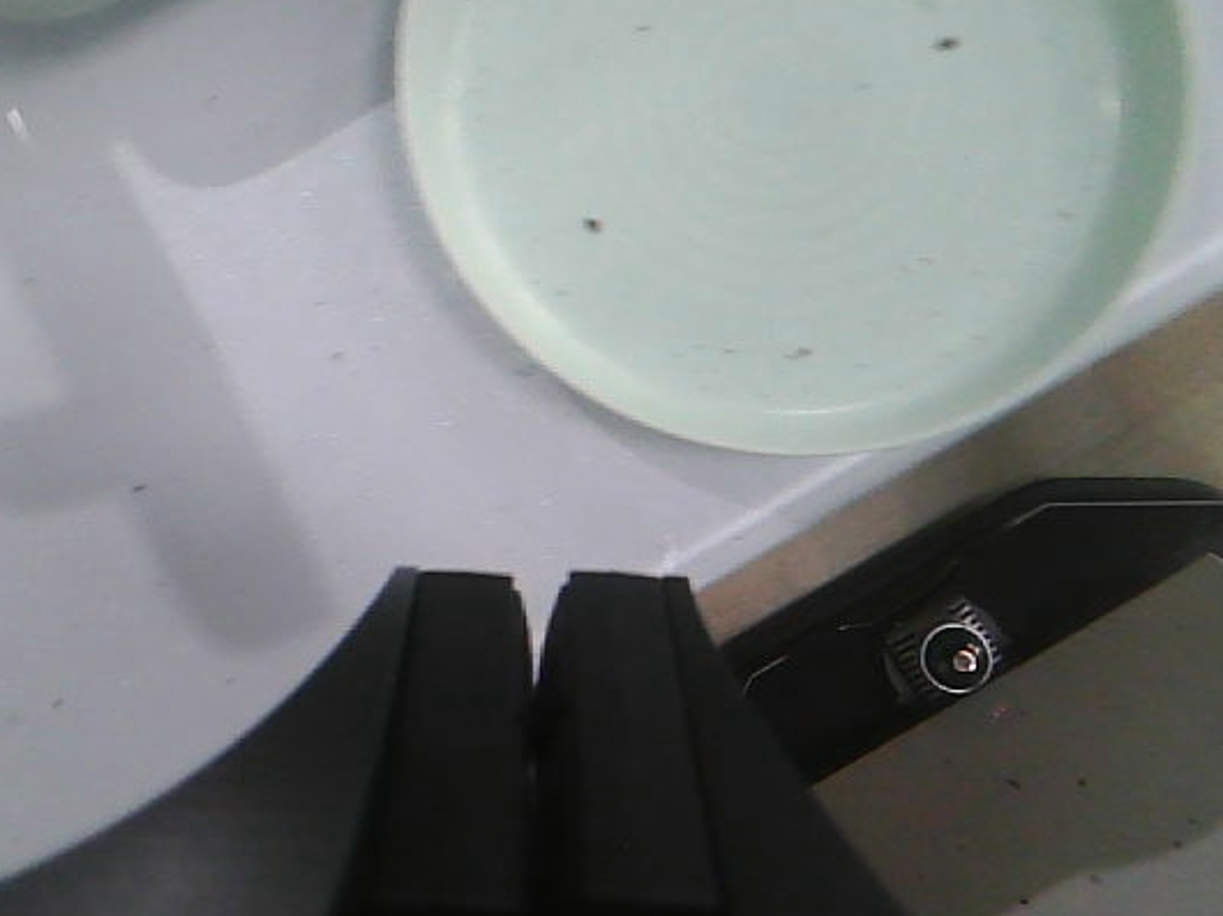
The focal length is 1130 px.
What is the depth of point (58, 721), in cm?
29.7
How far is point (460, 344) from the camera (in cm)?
29.4
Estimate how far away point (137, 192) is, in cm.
31.0
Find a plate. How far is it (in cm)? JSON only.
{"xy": [799, 171], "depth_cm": 28.5}
